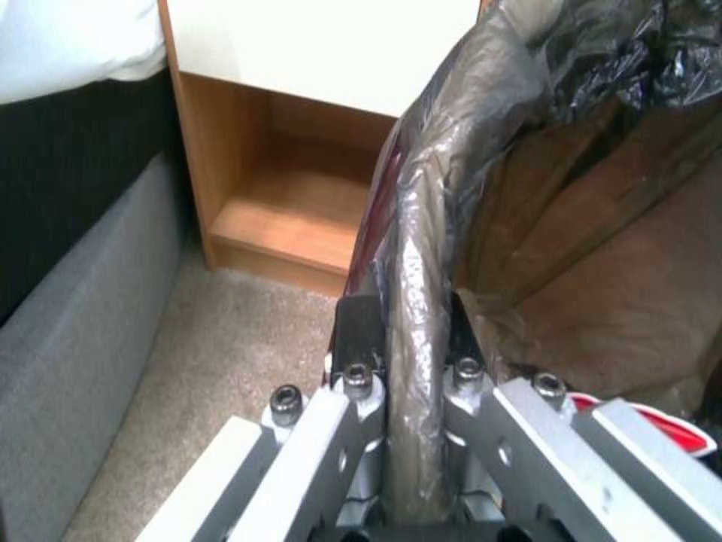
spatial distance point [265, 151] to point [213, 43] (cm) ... 35
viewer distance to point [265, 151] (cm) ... 77
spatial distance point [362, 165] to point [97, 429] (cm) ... 56
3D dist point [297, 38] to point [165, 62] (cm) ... 20
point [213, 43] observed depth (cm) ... 42
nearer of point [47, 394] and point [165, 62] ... point [47, 394]
